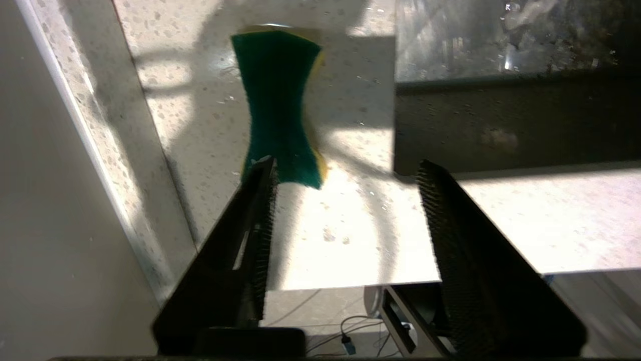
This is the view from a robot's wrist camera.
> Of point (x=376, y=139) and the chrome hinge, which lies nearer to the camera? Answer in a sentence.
I can't tell, because I don't see any chrome hinge.
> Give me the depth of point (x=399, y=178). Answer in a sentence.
The z-distance from the camera to point (x=399, y=178) is 23.8 cm.
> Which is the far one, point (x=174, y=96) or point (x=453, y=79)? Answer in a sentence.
Measured from the camera, the farther of point (x=174, y=96) and point (x=453, y=79) is point (x=453, y=79).
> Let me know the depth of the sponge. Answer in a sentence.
The photo places the sponge at a depth of 18.8 cm.
